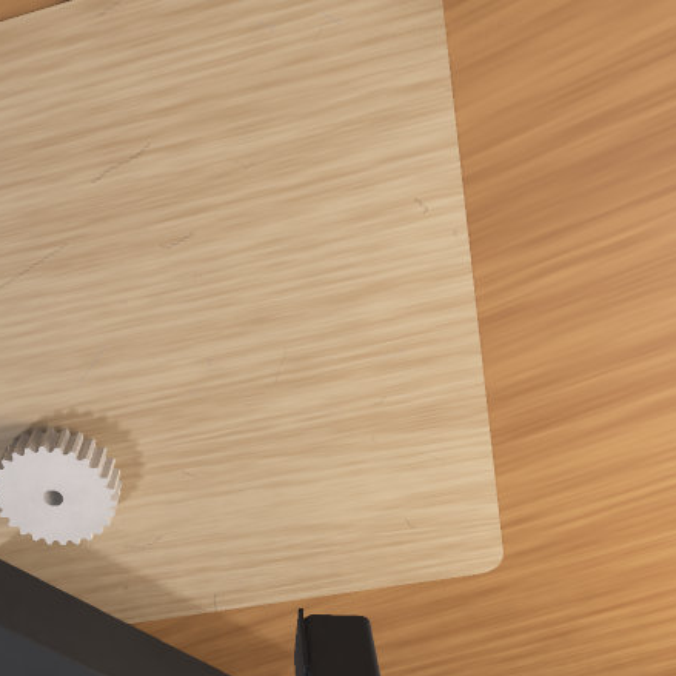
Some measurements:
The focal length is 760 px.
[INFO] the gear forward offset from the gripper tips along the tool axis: 4.7 inches.
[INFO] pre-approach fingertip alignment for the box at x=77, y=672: Left by 1.7 inches; down by 5.5 inches.
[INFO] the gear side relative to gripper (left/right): Left.
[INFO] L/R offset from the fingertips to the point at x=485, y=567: Right by 5.0 inches.
